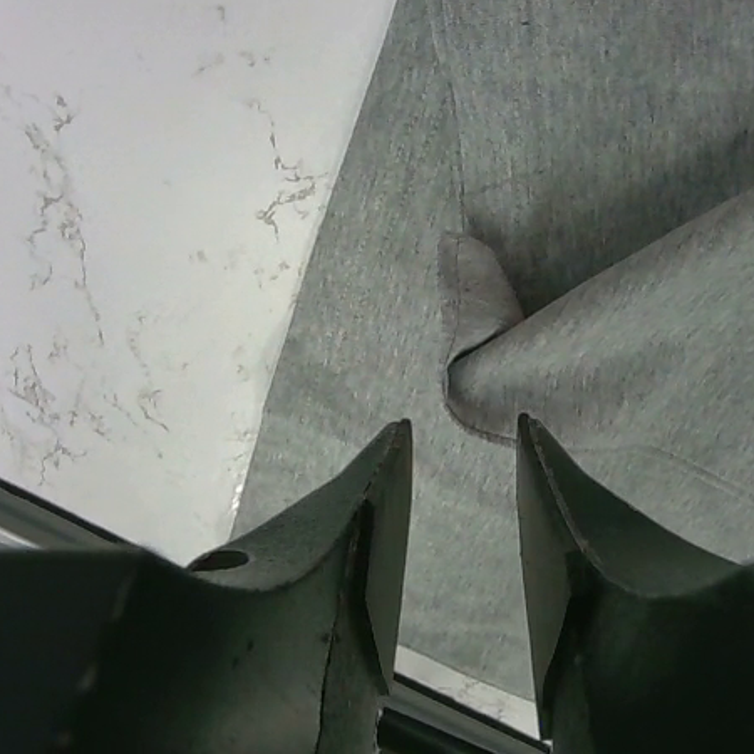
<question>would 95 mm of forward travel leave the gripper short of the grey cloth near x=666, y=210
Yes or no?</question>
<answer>No.</answer>
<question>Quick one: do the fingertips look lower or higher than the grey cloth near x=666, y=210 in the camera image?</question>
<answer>Lower.</answer>
